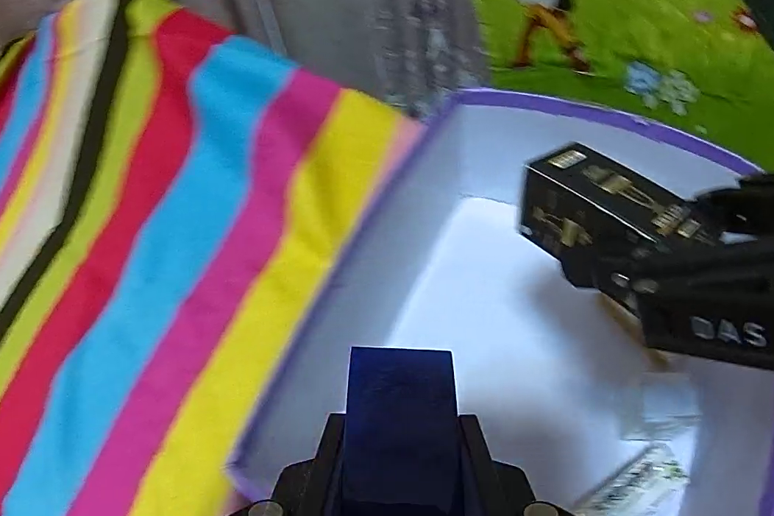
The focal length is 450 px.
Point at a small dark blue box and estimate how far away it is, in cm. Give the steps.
Pixel: (400, 447)
Edges: (343, 443), (460, 440)
Size in the image = √((460 - 343)² + (443 - 440)²) = 117 px
Real size ≈ 2.7 cm
Depth = focal length · real size / size in the image = 450 · 2.7 / 117 = 10.4 cm
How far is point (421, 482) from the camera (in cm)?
9.5
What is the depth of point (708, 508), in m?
0.20
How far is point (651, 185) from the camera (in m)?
0.15
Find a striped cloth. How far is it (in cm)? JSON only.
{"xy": [131, 211], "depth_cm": 28.2}
